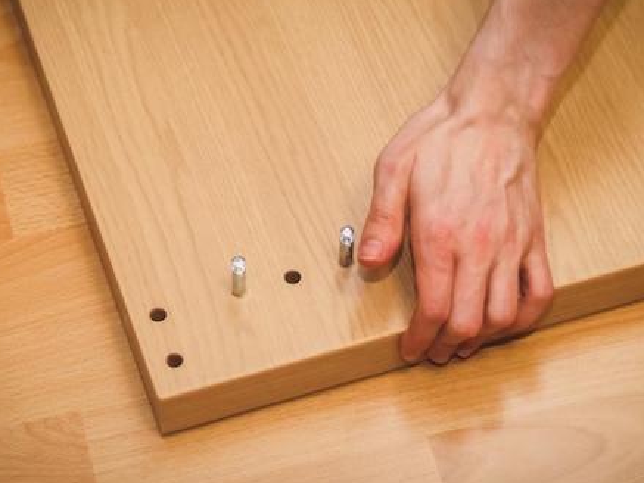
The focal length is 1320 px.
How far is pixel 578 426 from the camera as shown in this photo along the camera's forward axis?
36.6 inches

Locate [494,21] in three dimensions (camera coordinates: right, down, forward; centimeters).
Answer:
(13, -16, 98)

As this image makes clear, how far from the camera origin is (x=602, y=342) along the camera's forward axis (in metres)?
0.96

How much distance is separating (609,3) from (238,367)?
44 cm

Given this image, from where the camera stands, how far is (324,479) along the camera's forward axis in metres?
0.90

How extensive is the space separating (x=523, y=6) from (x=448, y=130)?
0.12 metres

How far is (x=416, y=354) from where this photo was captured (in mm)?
919

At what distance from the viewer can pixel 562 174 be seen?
0.98 metres

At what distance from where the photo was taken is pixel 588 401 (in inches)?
37.0

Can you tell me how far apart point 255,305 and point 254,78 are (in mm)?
191

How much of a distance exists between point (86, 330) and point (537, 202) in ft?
1.10

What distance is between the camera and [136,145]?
97cm

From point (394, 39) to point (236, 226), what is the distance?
0.68ft

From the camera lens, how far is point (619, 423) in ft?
3.05

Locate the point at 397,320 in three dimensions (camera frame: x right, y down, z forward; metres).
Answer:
(0.05, 0.05, 0.91)

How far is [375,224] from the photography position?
91cm

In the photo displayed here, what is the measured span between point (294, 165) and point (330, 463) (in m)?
0.22

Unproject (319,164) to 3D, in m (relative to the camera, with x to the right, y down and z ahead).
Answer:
(0.00, -0.06, 0.97)
